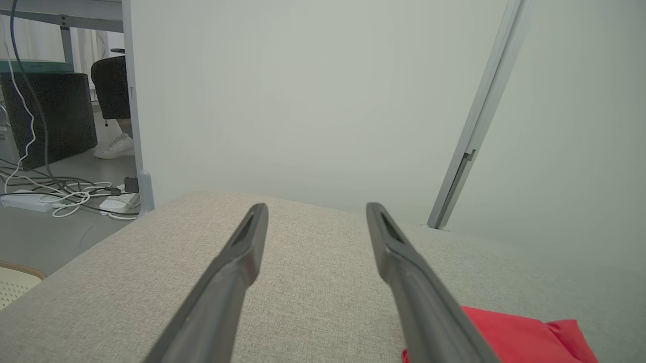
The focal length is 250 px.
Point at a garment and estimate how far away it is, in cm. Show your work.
Pixel: (108, 68)
Edge pixels: (107, 58), (113, 118)
Apparent span = √((113 − 107)² + (118 − 58)²) = 60 px
True span ≈ 32.2 cm
Depth = focal length × true span / apparent span = 250 × 32.2 / 60 = 134.2 cm
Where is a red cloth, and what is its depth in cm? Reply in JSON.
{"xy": [528, 341], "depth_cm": 22.3}
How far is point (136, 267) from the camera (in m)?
0.285
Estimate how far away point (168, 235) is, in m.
0.351
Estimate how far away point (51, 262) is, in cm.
78.2
